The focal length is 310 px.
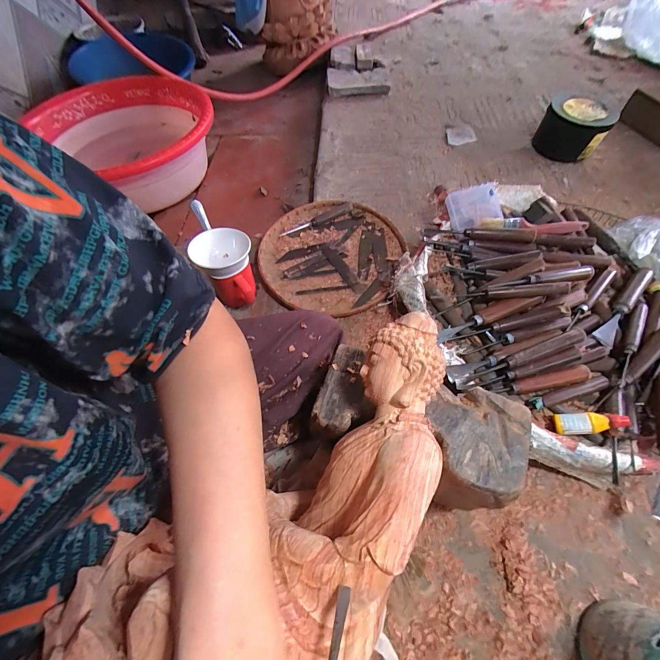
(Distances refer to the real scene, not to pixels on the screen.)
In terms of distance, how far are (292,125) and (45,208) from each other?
1.058 meters

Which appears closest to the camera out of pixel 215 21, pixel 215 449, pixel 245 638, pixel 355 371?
pixel 245 638

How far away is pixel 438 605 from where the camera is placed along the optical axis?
1.155ft

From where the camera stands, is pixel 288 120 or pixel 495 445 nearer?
pixel 495 445

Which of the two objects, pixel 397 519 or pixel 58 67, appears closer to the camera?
pixel 397 519

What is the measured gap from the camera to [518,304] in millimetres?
456

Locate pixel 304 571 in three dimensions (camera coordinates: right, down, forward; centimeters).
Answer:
(-1.6, 14.9, 19.2)

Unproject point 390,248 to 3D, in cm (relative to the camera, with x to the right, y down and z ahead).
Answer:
(12.7, -17.0, 65.0)

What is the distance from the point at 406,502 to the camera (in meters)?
0.199

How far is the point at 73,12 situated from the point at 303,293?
60.52 inches

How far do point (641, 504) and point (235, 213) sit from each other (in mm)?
929

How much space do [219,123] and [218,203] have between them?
494 mm

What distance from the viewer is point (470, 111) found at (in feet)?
2.782

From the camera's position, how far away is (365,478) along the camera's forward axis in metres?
0.228

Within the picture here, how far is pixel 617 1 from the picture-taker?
101.3 cm

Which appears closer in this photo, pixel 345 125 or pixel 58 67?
pixel 345 125

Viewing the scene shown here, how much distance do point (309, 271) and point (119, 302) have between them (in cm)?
46.1

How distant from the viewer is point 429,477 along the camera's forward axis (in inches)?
8.21

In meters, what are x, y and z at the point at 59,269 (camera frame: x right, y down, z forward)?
(-0.138, -0.031, 0.159)

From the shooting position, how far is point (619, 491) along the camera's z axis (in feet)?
1.304

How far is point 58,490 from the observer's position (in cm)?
19.2

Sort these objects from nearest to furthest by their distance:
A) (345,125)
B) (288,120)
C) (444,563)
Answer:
(444,563) → (345,125) → (288,120)

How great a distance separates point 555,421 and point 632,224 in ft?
1.328
